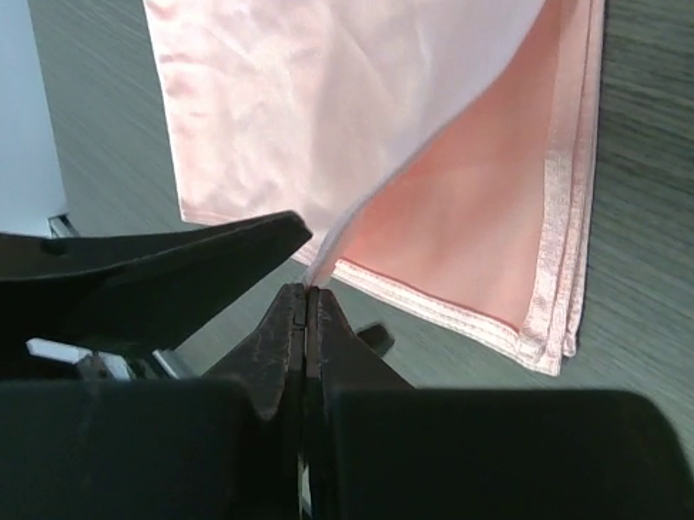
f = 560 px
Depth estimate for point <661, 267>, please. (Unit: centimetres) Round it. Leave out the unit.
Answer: 16
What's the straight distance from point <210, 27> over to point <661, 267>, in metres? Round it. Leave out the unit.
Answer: 0.23
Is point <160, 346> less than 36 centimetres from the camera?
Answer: yes
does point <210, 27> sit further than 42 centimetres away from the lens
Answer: no
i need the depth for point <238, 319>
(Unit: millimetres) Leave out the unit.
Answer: 379
